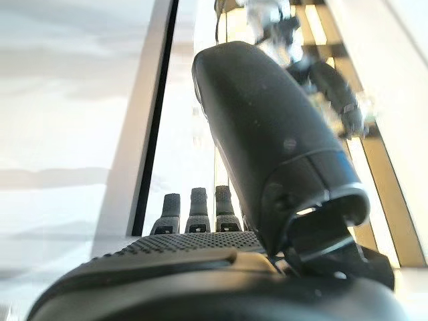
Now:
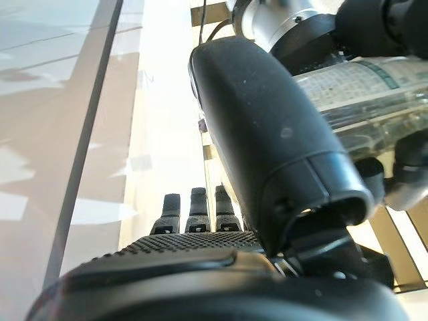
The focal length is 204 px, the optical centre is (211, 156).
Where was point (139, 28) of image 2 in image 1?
[190, 24]
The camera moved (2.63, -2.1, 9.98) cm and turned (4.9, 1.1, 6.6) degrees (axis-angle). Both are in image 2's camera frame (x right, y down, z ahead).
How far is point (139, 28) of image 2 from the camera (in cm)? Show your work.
Same point in image 1: (190, 24)
Lens distortion: small
Corrected for the turn = (190, 24) rotated by (-4.9, -1.1, -6.6) degrees = (174, 50)
Disparity in x = 174 − 139 = 35 px
Pixels from centre = 174 − 211 = -37 px
Depth = (focal length × move right − pixels from centre × move ahead) / disparity = (204 × 2.63 − (-37) × 9.98) / 35 = (536.52 − (-369.26)) / 35 = 905.78 / 35 = 25.9 cm
